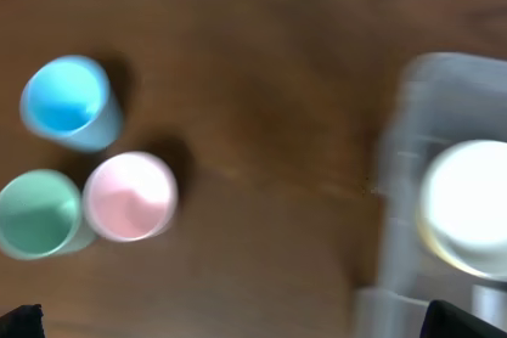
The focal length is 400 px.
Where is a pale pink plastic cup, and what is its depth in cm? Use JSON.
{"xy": [129, 197], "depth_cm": 43.0}
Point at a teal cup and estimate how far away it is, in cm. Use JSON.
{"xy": [40, 227], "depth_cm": 39.2}
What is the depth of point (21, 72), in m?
0.475
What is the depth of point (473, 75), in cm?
31.5
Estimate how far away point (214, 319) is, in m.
0.401
